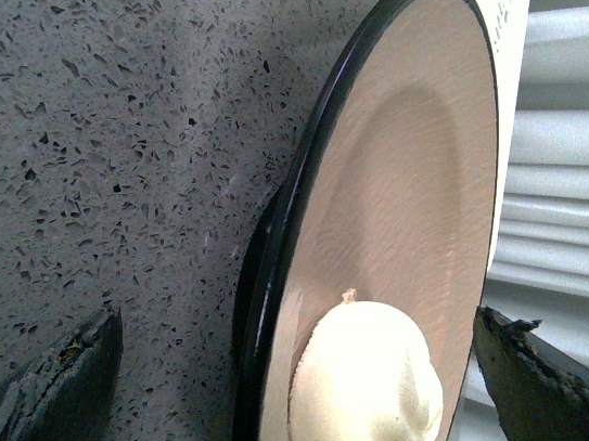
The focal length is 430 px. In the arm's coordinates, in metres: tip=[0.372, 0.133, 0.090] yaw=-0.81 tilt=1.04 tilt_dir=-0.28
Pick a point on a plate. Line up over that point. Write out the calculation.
Plate: pixel (382, 211)
Spot straight below the gripper: (178, 297)
Error right in the picture ≈ 0.090 m
Error up in the picture ≈ 0.022 m
Picture right, in the arm's axes = (cos(yaw), sin(yaw)) = (cos(-0.81), sin(-0.81)) = (0.689, -0.724)
Picture up, in the arm's axes = (-sin(yaw), cos(yaw)) = (0.724, 0.689)
Move = error right · picture right + error up · picture up = 0.090 · (0.689, -0.724) + 0.022 · (0.724, 0.689) = (0.078, -0.050) m
Target = tip + move = (0.372, 0.133) + (0.078, -0.050) = (0.450, 0.083) m
Length of the move = √(0.078² + (-0.050)²) = 0.093 m
Lined up before the move (within 0.02 m)? 0.093 ≥ 0.02, so no
